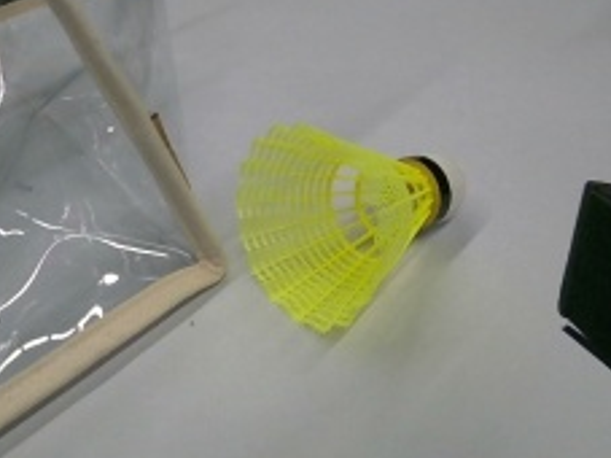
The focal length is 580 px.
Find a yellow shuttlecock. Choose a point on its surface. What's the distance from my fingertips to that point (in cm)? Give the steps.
Where the fingertips would meet: pixel (290, 235), depth: about 11.2 cm
Yellow shuttlecock: pixel (337, 203), depth: about 22.9 cm
Ahead = object depth - fingertip depth = 22.9 - 11.2 = 11.7 cm
Right of the fingertips: about 3.0 cm
Down from the fingertips: about -0.6 cm
Distance = sqrt(ahead^2 + right^2 + down^2) = sqrt(11.7^2 + 3.0^2 + (-0.6)^2) = 12.1 cm
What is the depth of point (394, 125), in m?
0.273
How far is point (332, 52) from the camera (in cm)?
34.0
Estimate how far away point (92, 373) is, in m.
0.178
